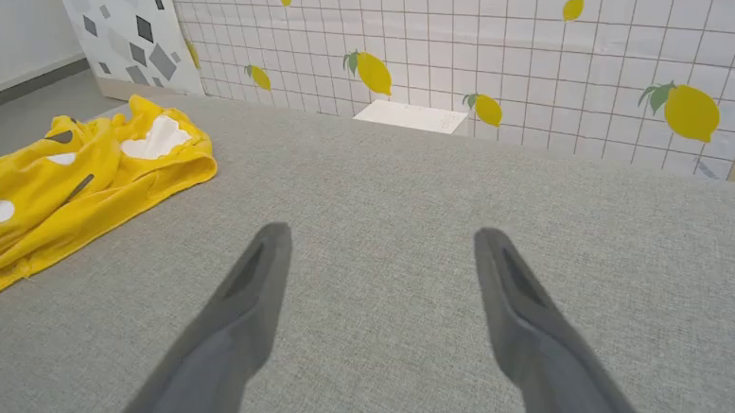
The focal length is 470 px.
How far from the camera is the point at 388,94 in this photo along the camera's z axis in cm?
99.5

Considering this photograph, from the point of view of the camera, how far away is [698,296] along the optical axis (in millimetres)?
237

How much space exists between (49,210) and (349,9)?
75.4cm

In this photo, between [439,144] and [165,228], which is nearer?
[165,228]

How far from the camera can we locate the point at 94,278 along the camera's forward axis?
292 mm

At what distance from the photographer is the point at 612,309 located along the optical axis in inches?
9.15

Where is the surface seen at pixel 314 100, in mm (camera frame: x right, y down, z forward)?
(-124, -253, 1110)

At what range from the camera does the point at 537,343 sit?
0.078m

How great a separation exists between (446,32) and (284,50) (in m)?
0.405

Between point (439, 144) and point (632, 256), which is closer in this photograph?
point (632, 256)

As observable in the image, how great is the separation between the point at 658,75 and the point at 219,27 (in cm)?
94.7

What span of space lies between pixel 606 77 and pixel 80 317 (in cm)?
79.5

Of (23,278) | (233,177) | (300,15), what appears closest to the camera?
(23,278)

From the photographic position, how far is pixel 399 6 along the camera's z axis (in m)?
0.871

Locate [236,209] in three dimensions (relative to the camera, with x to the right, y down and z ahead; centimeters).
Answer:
(-9.3, 0.2, 33.5)

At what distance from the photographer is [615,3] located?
0.693 m

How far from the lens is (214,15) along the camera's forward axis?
112.2 centimetres

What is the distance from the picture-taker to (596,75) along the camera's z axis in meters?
0.764

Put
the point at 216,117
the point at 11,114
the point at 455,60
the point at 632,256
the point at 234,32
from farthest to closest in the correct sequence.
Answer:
the point at 11,114
the point at 234,32
the point at 455,60
the point at 216,117
the point at 632,256

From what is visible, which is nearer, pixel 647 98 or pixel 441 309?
pixel 441 309

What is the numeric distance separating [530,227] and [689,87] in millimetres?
604

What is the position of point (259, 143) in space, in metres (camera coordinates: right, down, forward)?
(-0.098, -0.058, 0.427)

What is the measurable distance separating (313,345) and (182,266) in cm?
11.1
